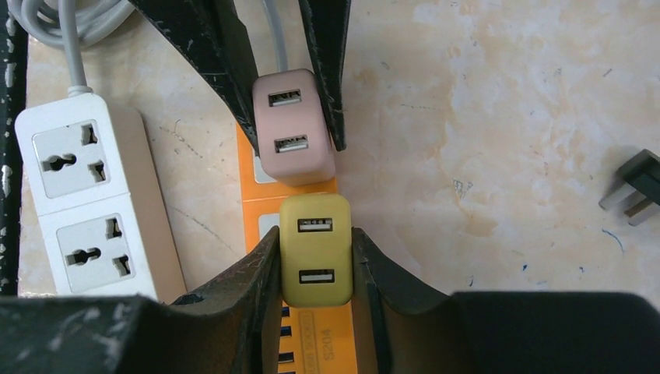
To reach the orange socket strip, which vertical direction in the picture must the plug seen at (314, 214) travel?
down
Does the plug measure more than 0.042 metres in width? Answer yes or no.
No
